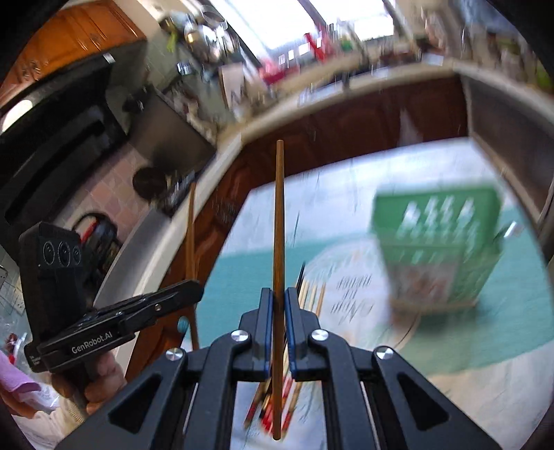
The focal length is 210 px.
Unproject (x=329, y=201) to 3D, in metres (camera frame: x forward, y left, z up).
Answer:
(0.423, -0.105, 0.074)

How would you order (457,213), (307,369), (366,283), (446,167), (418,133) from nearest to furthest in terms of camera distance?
(307,369), (457,213), (366,283), (446,167), (418,133)

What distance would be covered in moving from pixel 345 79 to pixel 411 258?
0.931 meters

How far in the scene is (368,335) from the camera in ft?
0.727

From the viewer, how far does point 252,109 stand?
1066 millimetres

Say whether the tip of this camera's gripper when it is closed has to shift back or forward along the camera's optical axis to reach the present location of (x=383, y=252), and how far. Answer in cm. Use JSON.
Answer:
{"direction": "forward", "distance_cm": 2.2}

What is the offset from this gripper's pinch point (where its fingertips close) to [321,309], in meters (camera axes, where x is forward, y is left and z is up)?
(0.153, -0.060, -0.064)

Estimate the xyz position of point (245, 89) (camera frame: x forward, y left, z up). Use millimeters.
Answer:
(1023, 197, 885)

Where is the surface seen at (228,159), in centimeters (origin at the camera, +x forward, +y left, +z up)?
(79.3, 20.1, 31.6)

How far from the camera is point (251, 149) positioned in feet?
3.100

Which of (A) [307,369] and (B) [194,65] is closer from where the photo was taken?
(A) [307,369]

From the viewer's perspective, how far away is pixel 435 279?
0.143 m

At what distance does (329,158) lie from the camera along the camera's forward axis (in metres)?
0.900

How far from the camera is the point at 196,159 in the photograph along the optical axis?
92.7 cm

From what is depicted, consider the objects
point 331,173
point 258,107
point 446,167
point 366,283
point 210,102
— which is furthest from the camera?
point 258,107

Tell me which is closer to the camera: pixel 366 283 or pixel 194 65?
pixel 366 283

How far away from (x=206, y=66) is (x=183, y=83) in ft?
0.512

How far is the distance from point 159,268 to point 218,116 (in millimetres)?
902

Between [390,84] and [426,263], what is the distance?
82.2 cm

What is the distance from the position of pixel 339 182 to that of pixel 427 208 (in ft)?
0.999

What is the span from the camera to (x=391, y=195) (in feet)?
0.558

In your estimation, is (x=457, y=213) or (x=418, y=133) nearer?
(x=457, y=213)

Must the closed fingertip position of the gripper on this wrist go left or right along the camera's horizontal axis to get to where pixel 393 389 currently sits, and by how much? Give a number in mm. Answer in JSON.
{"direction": "right", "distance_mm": 34}

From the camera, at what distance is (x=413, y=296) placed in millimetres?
182

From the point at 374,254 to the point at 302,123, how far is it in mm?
725

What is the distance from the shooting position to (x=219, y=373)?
0.055 metres

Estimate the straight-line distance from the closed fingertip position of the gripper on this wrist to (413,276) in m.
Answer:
0.117
